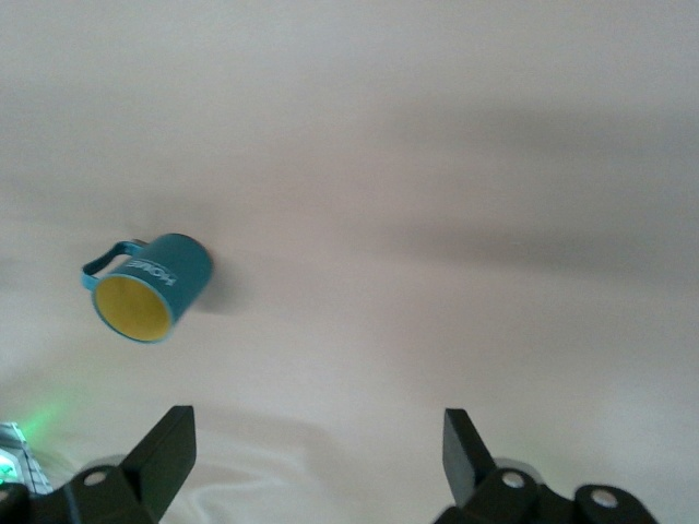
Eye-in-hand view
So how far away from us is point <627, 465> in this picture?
53.2 cm
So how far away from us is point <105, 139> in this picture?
42.3 cm
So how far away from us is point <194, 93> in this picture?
38.7 cm
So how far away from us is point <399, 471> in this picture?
60.4 cm
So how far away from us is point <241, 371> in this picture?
55.3 cm
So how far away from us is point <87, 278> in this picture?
40.4 cm
